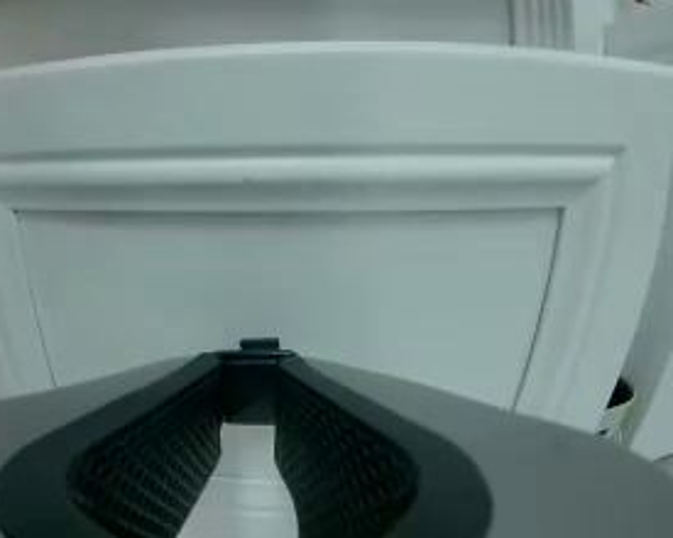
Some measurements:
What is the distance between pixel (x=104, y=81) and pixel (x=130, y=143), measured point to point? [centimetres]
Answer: 2.5 centimetres.
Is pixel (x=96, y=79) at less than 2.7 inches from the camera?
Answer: No.
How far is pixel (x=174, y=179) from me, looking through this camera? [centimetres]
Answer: 11.5 centimetres.
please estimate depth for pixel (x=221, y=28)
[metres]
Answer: 0.179 metres.
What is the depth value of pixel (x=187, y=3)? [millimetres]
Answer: 169 millimetres.
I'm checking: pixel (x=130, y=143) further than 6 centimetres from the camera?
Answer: Yes.
